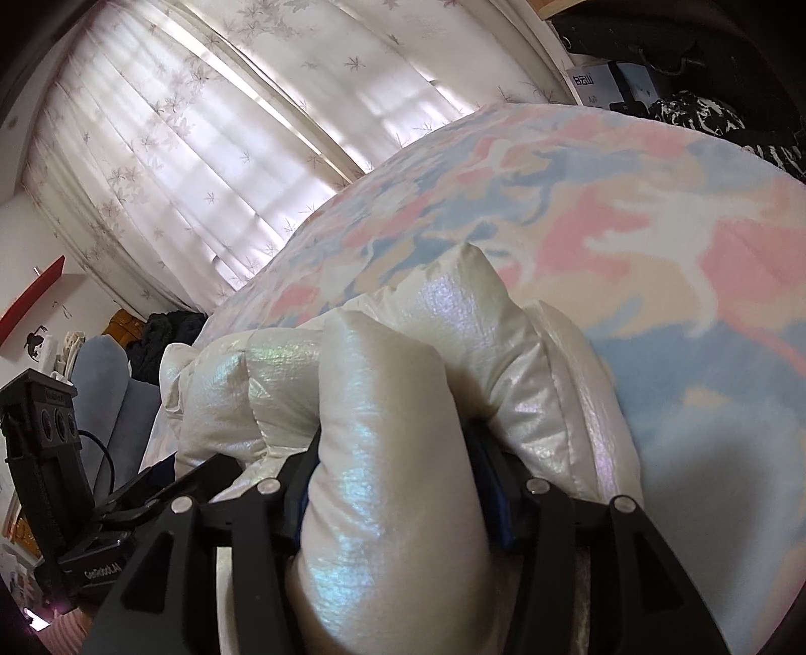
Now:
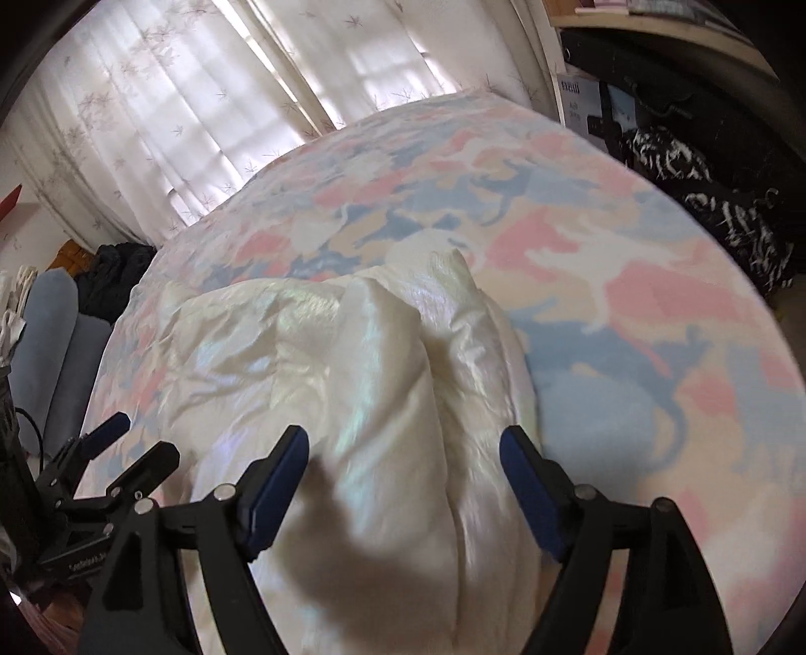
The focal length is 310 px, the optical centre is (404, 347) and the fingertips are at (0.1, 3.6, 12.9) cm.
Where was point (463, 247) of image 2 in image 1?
[504, 255]
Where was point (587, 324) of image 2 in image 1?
[692, 325]
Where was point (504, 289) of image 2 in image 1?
[569, 300]
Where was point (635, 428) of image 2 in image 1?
[778, 471]
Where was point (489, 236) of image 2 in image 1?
[535, 235]
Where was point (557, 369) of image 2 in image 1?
[662, 405]
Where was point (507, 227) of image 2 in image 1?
[553, 220]
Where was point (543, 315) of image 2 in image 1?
[630, 326]
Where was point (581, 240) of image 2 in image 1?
[647, 210]
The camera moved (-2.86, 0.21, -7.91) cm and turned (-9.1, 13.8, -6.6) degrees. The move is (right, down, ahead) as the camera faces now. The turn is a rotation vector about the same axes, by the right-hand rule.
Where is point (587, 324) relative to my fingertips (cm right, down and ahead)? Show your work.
In image 1: (692, 325)
Lens distortion: too large to triangulate
Estimated depth ≈ 20.7 cm
Right of the camera ≈ 14.0 cm
Down from the camera ≈ -1.7 cm
From the fingertips = (right, down, depth) − fingertips = (14.0, -1.7, 20.7) − (0.1, 3.6, 12.9) = (13.9, -5.3, 7.8) cm
Between the fingers? no
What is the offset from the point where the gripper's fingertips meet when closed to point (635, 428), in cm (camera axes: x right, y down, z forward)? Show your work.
In image 1: (778, 471)
Lens distortion: too large to triangulate
Estimated depth ≈ 15.4 cm
Right of the camera ≈ 15.0 cm
Down from the camera ≈ 5.2 cm
From the fingertips = (right, down, depth) − fingertips = (15.0, 5.2, 15.4) − (0.1, 3.6, 12.9) = (14.9, 1.6, 2.5) cm
Between the fingers? no
